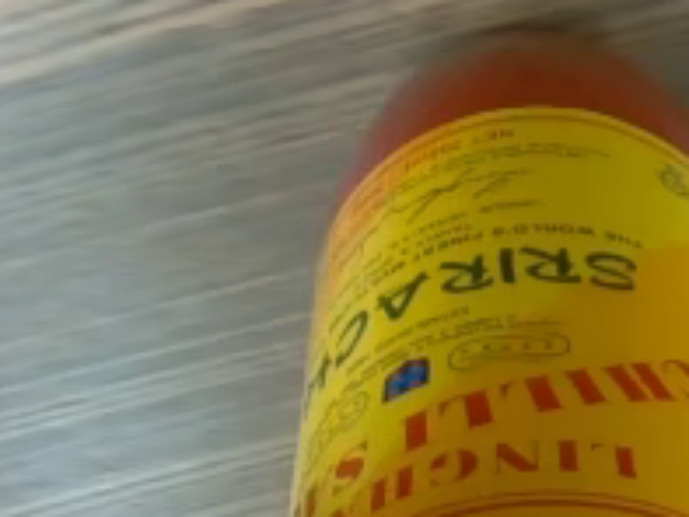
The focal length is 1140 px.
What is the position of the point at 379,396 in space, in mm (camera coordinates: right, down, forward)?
(3, 12, 101)

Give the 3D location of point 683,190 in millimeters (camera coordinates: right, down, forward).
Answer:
(36, -7, 118)

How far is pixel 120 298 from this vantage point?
0.215 metres

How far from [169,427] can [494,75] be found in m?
0.120

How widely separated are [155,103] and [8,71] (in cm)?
2.4

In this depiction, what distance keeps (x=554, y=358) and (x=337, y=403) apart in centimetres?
2.1

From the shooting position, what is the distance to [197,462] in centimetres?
23.0

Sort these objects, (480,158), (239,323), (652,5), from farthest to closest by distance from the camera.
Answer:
(239,323) → (652,5) → (480,158)

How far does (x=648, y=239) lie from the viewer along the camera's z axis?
0.357ft

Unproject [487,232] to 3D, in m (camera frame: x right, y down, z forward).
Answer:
(0.014, -0.003, 0.110)

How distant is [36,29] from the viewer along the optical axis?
0.639 ft

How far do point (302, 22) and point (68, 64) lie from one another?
0.129 feet

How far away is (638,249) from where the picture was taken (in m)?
0.107

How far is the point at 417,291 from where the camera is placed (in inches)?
4.24

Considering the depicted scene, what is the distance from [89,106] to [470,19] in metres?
0.065

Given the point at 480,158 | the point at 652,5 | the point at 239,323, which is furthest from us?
the point at 239,323

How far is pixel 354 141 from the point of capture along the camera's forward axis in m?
0.197

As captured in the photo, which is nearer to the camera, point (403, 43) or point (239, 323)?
point (403, 43)

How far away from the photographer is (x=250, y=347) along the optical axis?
217 mm

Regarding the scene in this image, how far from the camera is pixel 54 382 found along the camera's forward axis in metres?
0.225

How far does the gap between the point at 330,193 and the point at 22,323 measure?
62 millimetres

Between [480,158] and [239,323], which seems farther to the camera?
[239,323]
